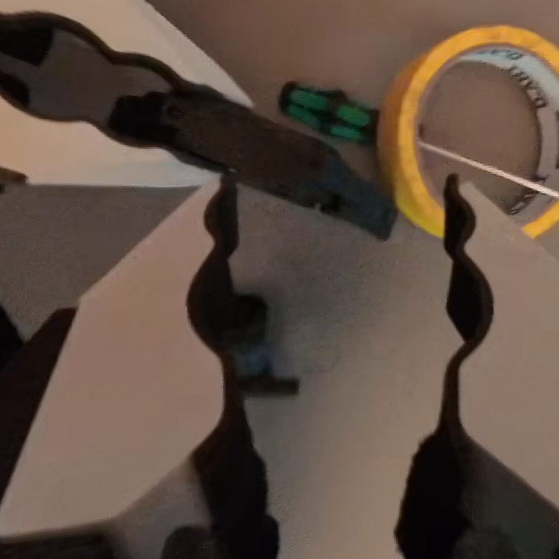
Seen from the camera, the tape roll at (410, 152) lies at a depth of 22.4 centimeters.
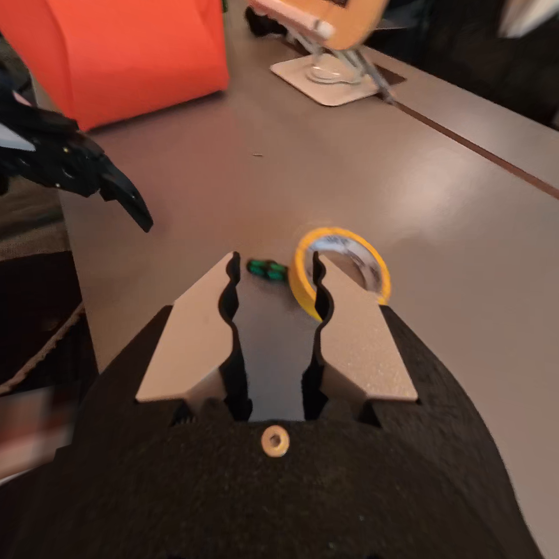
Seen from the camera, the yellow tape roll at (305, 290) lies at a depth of 20.5 centimeters.
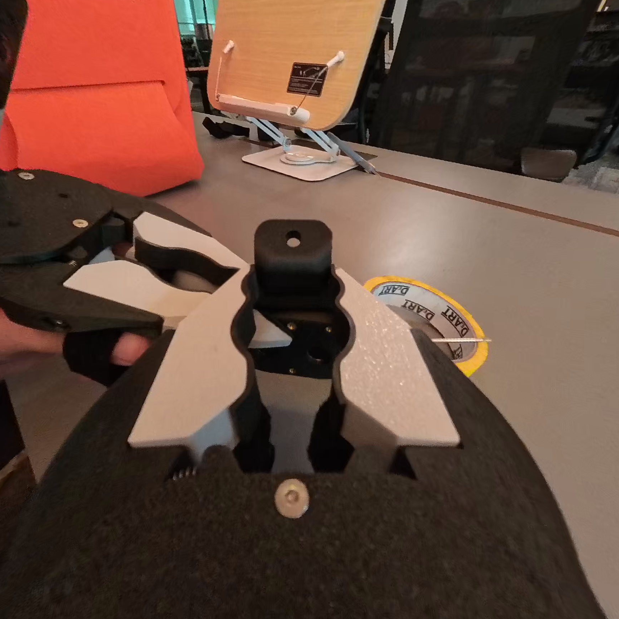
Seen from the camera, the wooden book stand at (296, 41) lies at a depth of 42.1 centimeters.
